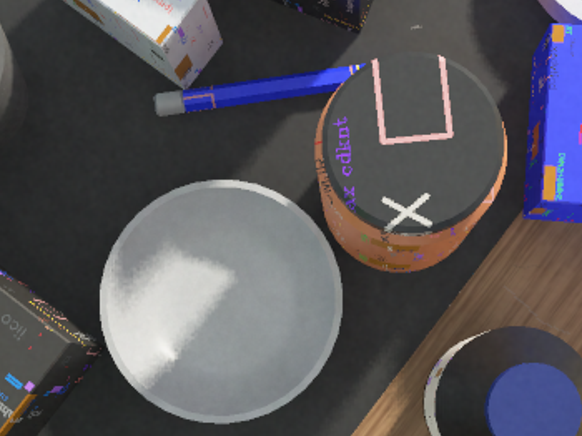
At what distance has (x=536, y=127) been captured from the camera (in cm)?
61.6

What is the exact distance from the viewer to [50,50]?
0.662 metres

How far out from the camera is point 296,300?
0.640 meters

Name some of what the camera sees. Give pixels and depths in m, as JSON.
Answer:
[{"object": "jar", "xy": [408, 160], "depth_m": 0.497}, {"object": "pencil", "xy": [251, 90], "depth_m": 0.647}]

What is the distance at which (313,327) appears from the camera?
0.631m

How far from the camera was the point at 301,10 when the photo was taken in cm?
65.6

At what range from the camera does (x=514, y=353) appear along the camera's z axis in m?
0.508

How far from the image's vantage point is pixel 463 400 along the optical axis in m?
0.511
